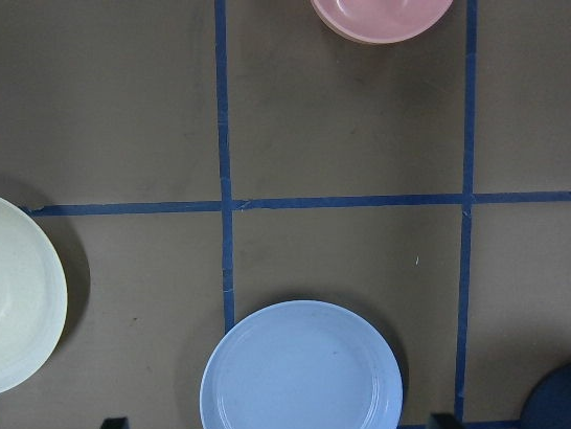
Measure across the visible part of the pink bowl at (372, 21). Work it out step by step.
Physical size ≈ 9.6 cm
Edge pixels: (324, 21), (436, 21)
Apparent size = 436 - 324 = 112 px
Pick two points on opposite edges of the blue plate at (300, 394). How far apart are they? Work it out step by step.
Physical size ≈ 20.0 cm
Edge pixels: (200, 397), (402, 397)
Apparent size = 402 - 200 = 202 px
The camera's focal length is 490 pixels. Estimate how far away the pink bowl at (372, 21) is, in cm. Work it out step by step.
Depth = focal length · physical size / apparent size = 490 · 9.6 / 112 = 42.0 cm
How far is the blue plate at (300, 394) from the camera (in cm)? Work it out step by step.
Depth = focal length · physical size / apparent size = 490 · 20.0 / 202 = 48.5 cm
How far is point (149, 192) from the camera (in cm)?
47.3
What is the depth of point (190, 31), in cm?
45.6
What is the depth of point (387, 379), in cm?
49.1
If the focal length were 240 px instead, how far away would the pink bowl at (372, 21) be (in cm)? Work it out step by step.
Depth = focal length · physical size / apparent size = 240 · 9.6 / 112 = 20.6 cm
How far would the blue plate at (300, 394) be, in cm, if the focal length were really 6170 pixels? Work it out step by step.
Depth = focal length · physical size / apparent size = 6170 · 20.0 / 202 = 610.9 cm
